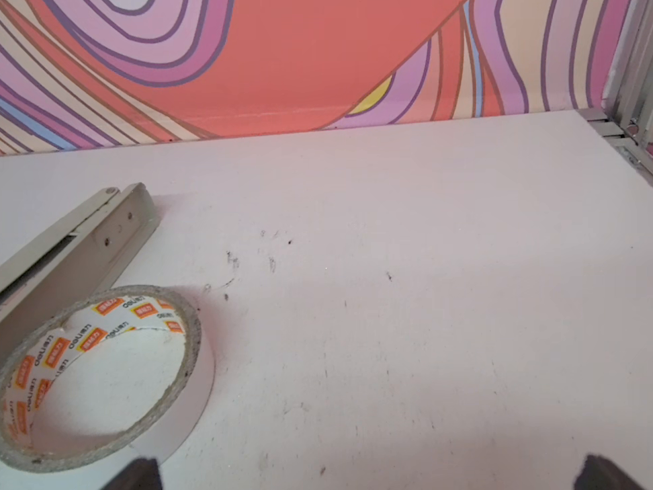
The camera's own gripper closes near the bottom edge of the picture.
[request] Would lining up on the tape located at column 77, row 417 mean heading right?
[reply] no
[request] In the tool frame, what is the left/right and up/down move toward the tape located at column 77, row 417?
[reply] Go 131 mm left and 82 mm down.
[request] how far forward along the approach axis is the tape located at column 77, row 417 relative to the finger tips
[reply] 91 mm along the approach axis.
